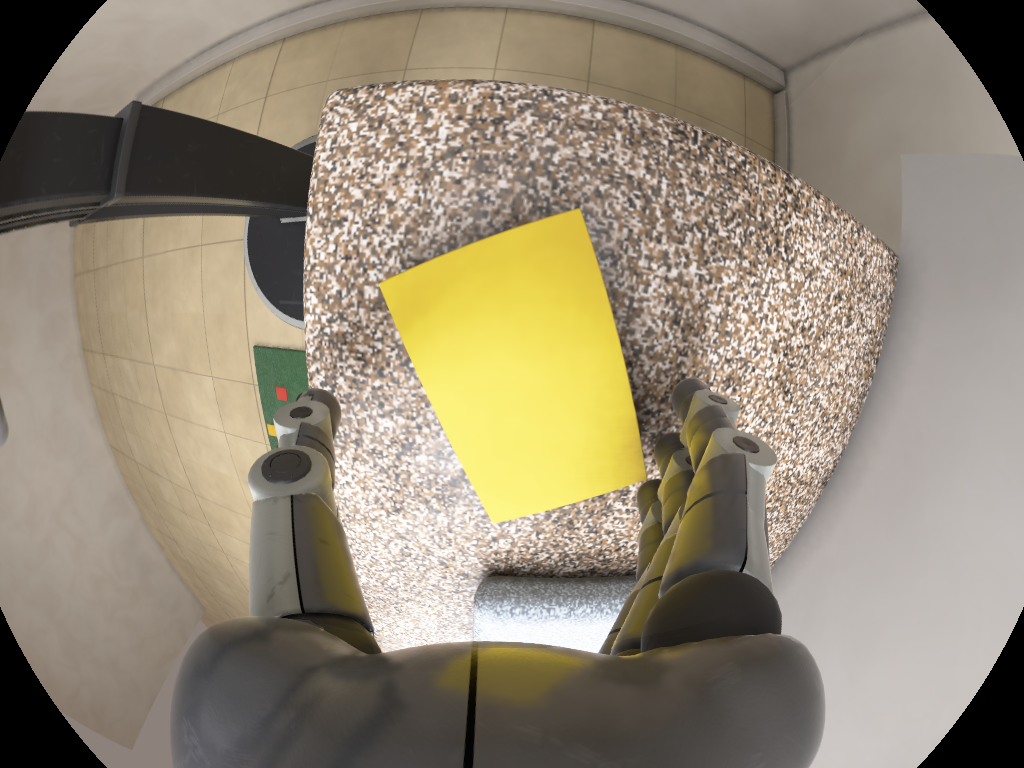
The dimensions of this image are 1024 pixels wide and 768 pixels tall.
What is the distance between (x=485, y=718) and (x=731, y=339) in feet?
0.683

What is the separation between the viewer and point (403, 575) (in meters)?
0.246

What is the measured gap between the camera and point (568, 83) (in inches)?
31.56

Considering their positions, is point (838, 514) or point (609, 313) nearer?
point (609, 313)

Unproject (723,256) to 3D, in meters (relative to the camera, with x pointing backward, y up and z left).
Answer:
(-0.152, 0.071, -0.117)

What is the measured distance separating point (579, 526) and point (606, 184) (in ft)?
0.702

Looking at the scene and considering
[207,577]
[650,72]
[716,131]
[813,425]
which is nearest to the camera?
[813,425]

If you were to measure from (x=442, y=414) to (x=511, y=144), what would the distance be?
5.35 inches

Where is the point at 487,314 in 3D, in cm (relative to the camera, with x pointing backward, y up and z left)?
(-13.7, 2.9, 1.0)

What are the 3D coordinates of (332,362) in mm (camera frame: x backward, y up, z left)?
(-177, 13, 104)

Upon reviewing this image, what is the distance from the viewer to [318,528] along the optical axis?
72 mm

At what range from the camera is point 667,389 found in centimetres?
18.1

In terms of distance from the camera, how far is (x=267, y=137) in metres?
0.824

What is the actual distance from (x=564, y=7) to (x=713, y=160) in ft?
4.262

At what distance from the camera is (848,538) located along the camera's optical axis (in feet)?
0.563

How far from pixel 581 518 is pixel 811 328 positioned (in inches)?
8.33

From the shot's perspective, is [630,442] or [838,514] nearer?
[630,442]

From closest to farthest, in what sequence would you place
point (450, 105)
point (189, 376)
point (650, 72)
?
point (450, 105) < point (650, 72) < point (189, 376)

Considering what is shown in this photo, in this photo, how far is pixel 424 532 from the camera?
0.224 m

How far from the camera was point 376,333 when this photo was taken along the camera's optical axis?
0.560ft

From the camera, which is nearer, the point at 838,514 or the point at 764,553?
the point at 764,553

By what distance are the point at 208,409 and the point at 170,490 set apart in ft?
4.239

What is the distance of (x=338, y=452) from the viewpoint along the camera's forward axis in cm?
20.0
